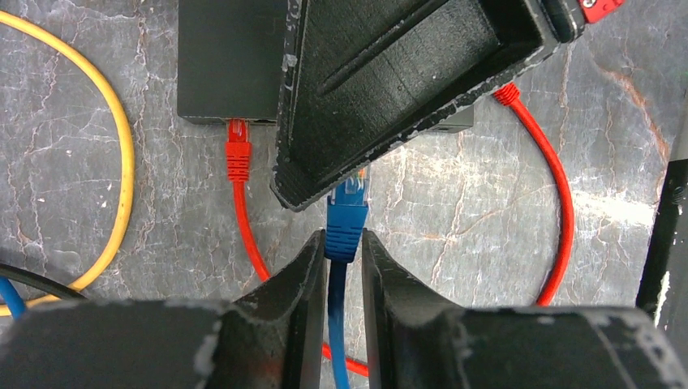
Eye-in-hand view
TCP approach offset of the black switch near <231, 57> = 9.0 cm
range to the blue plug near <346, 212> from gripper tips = 3.2 cm
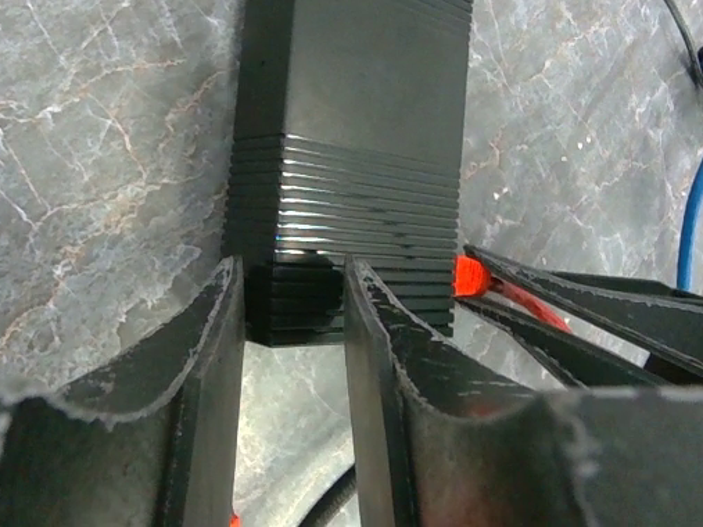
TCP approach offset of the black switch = 4.6 cm
